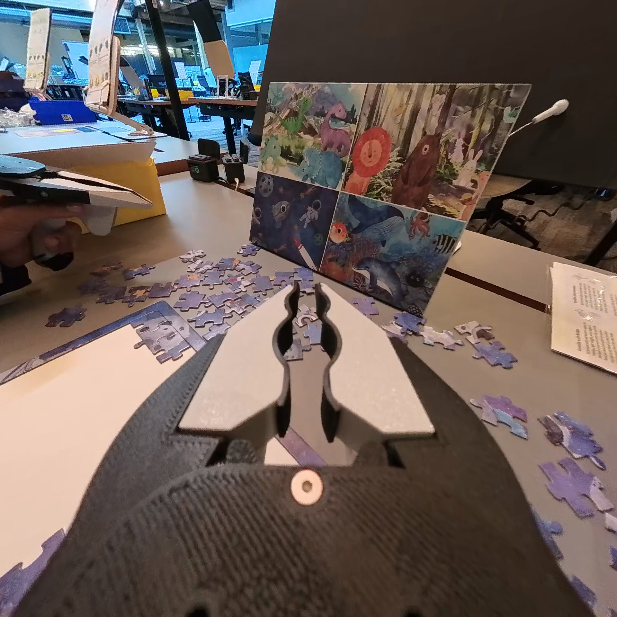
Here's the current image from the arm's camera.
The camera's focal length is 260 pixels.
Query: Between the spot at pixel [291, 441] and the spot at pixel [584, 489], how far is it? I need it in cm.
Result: Just about 20.4 cm.
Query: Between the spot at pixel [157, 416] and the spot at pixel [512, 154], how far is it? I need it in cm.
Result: Just about 34.5 cm.
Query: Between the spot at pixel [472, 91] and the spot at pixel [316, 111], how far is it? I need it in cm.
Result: Just about 17.2 cm.
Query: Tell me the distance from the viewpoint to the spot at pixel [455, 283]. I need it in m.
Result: The depth is 0.359 m.
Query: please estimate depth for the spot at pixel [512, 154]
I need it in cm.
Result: It's roughly 24.8 cm from the lens.
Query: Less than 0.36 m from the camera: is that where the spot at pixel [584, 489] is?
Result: Yes.
